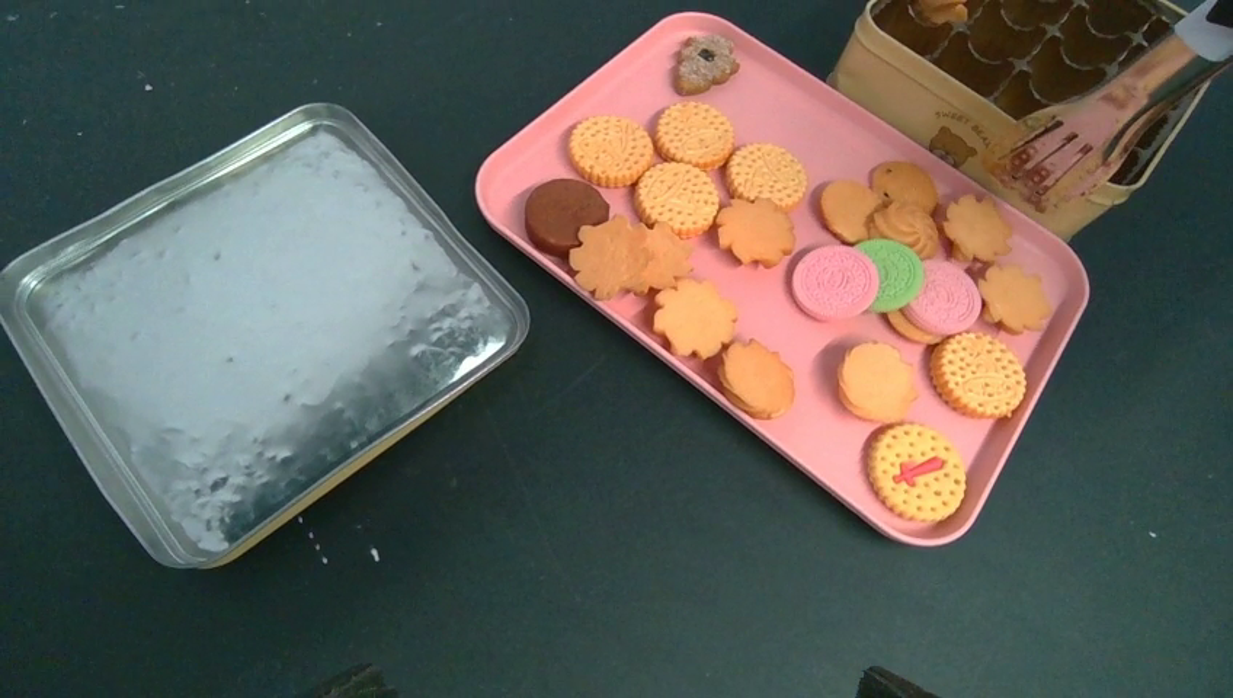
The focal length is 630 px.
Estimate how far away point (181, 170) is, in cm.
33.4
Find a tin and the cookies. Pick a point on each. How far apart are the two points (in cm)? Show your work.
Tin: pixel (902, 86), depth: about 37.1 cm
Cookies: pixel (694, 197), depth: about 34.9 cm
Offset across the image: about 14.4 cm
Depth offset = 37.1 - 34.9 = 2.2 cm
Total distance = sqrt(offset across the image^2 + depth offset^2) = sqrt(14.4^2 + 2.2^2) = 14.6 cm
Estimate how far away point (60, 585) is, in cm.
25.0
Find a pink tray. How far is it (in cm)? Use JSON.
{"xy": [793, 102], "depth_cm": 40.0}
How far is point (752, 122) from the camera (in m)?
0.390
